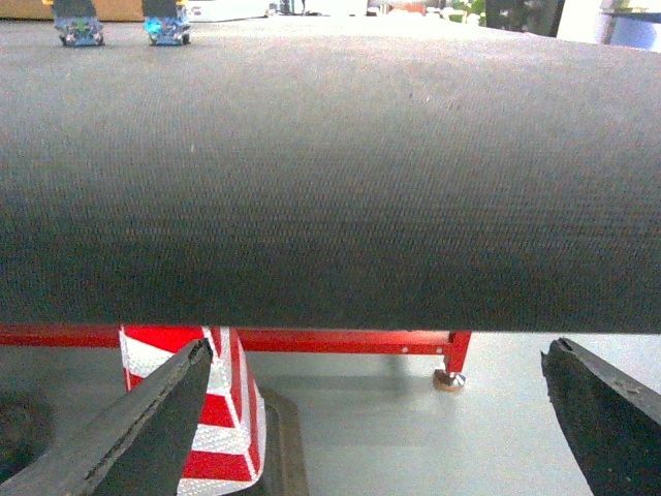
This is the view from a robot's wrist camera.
nearer the camera, pixel [578, 173] or pixel [94, 424] - Pixel [94, 424]
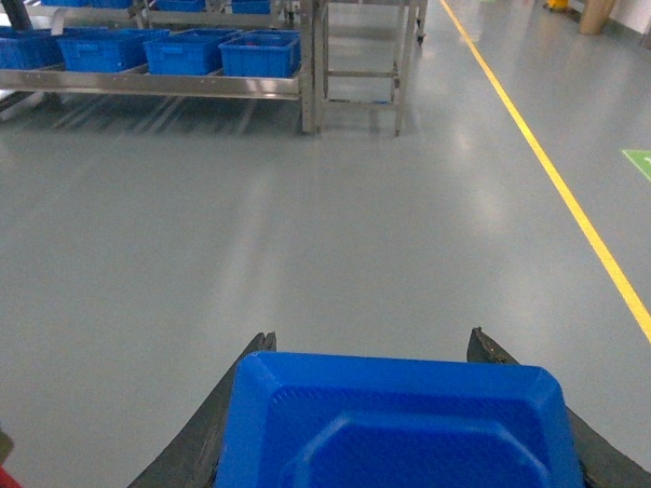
nearer the camera, pixel [190, 55] or pixel [505, 393] - Pixel [505, 393]
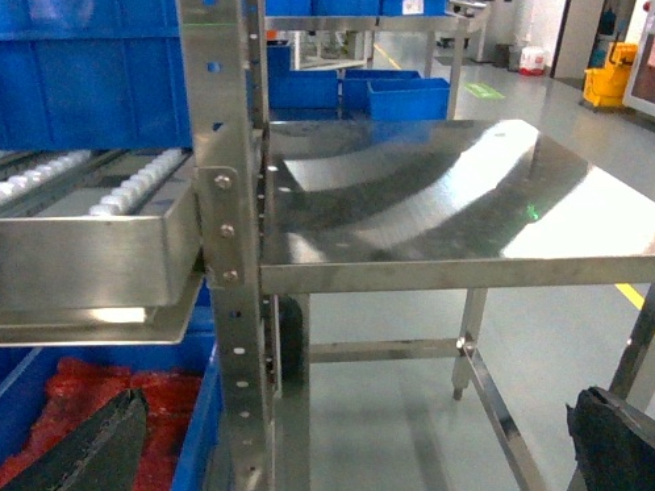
nearer the camera, pixel [293, 371] or pixel [460, 133] - Pixel [293, 371]
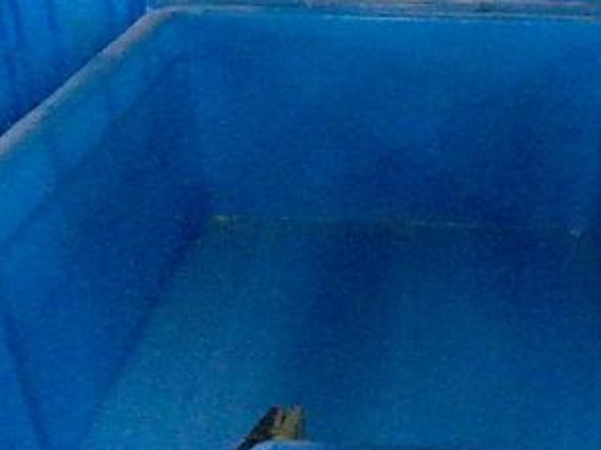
nearer the camera, pixel [572, 447] or pixel [588, 253] - Pixel [572, 447]
